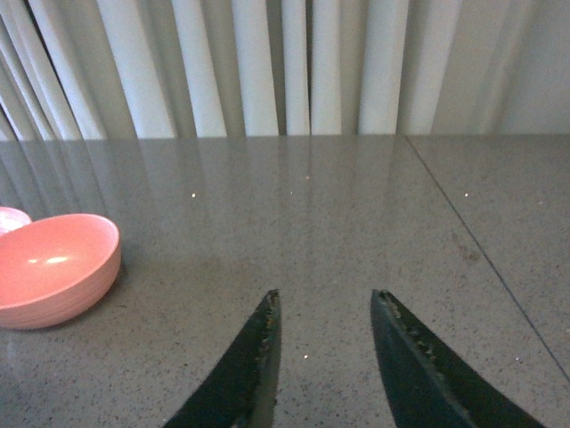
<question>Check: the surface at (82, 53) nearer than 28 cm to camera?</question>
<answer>no</answer>
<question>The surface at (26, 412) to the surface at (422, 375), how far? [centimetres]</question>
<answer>30.2 cm</answer>
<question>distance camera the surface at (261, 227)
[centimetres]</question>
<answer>44.2 cm</answer>
